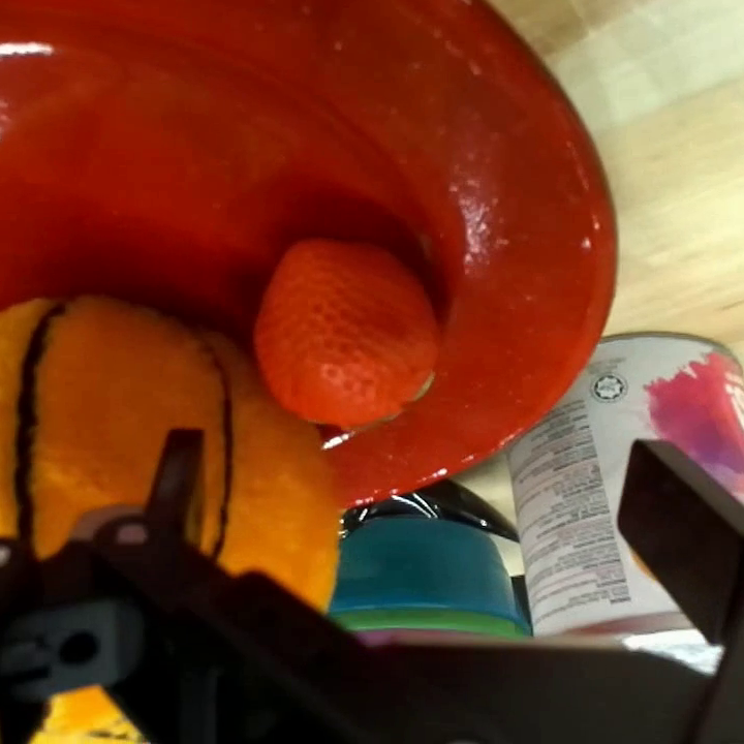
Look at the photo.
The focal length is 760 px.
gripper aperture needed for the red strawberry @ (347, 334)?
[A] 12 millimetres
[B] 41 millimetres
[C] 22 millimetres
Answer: B
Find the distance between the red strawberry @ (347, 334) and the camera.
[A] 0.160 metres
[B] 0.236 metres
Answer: A
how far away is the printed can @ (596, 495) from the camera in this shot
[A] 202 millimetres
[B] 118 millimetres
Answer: A
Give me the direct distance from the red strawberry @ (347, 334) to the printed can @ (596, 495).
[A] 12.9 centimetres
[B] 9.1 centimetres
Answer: B
